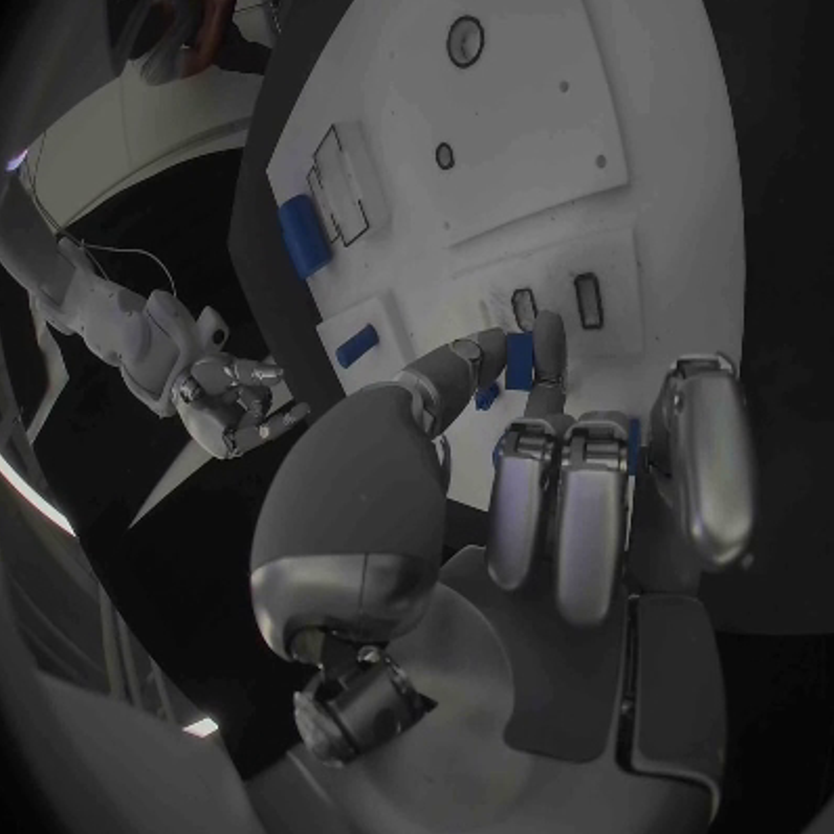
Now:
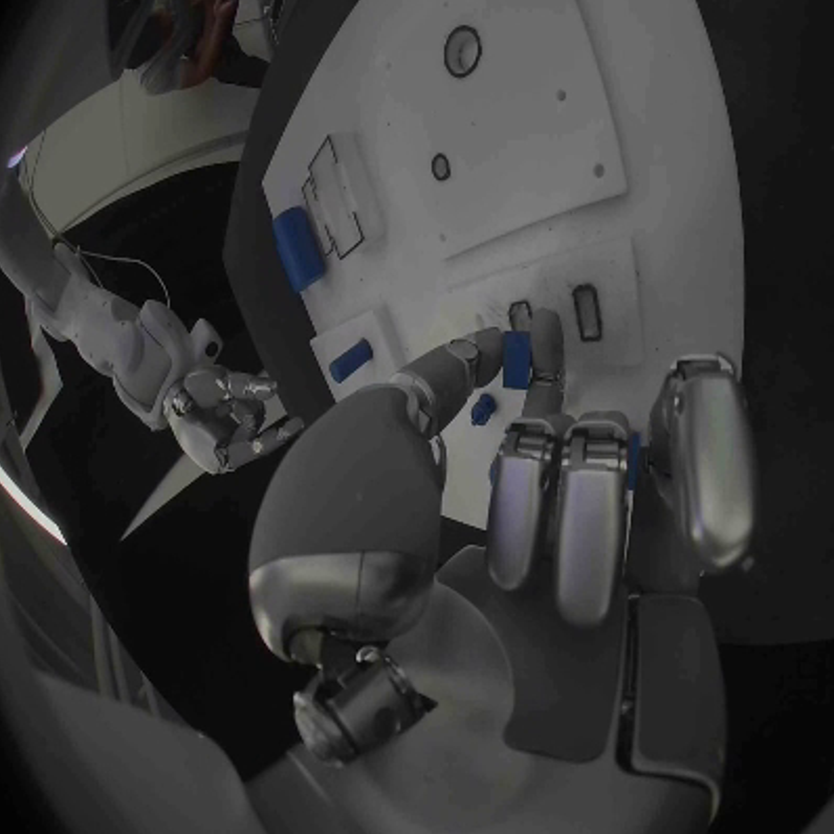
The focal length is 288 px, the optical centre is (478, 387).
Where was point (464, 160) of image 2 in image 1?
[468, 149]
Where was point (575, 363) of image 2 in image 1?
[576, 351]
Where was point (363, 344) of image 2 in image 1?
[369, 330]
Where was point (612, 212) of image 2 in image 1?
[614, 203]
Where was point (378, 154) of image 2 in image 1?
[382, 142]
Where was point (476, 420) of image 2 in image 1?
[481, 405]
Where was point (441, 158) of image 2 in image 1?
[445, 147]
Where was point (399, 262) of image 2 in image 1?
[404, 250]
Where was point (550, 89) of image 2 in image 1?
[553, 80]
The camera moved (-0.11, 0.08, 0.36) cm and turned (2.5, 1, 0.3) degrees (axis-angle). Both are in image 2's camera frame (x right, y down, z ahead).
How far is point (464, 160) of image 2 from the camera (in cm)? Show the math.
In image 1: (468, 149)
Lens distortion: too large to triangulate
Depth by eye ≈ 13.0 cm
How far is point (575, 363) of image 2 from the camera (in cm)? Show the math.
In image 1: (576, 351)
Lens distortion: small
Corrected for the turn = (576, 351) rotated by (-2.5, -1, -0.3) degrees = (570, 363)
Shift in x = 570 - 575 = -5 px, too small to triangulate
Depth by eye ≈ 15.1 cm
